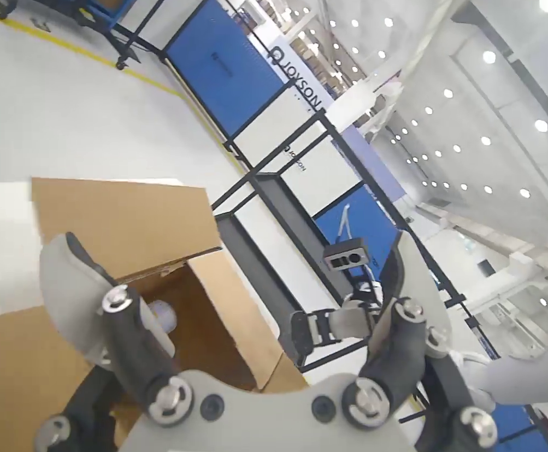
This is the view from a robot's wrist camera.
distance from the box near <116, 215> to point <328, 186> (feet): 9.4
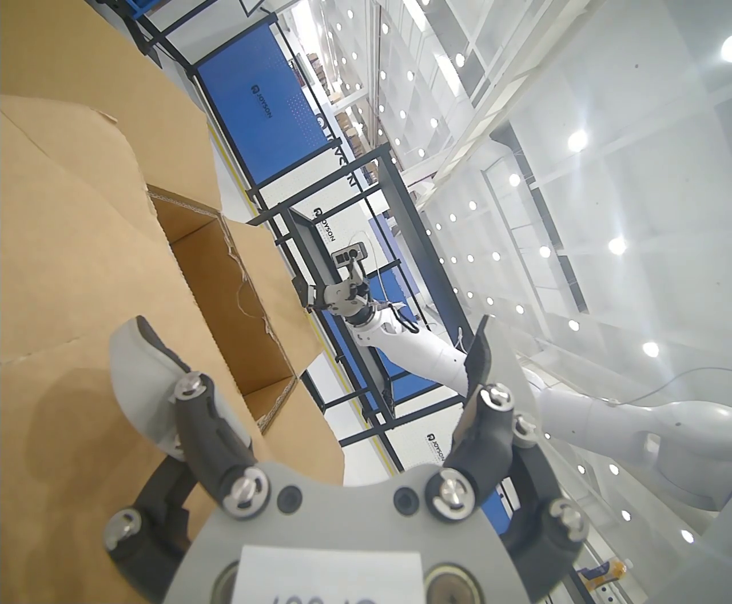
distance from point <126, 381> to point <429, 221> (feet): 23.7
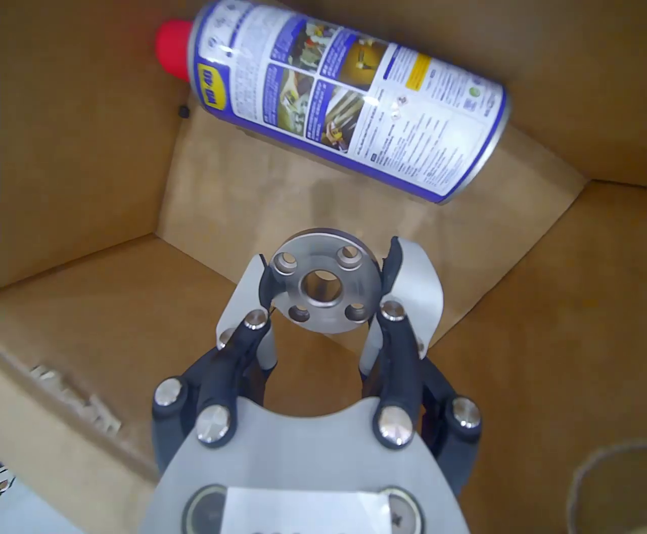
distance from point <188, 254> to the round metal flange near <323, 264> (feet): 0.6
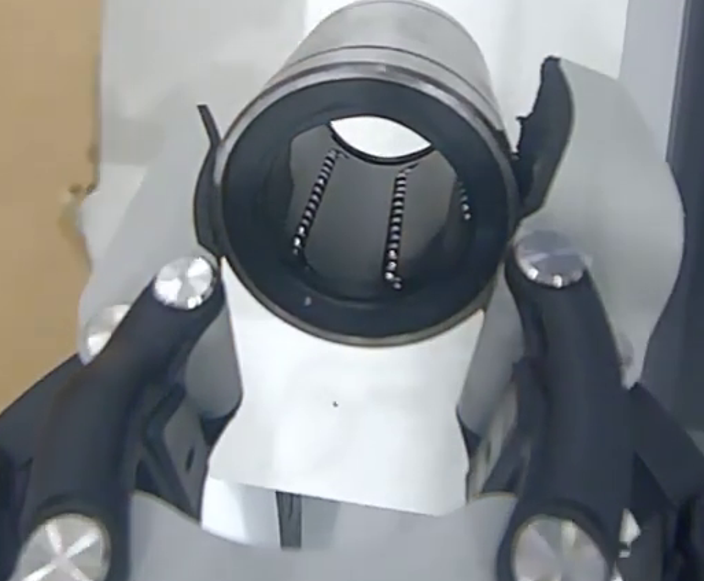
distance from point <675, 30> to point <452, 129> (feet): 3.2
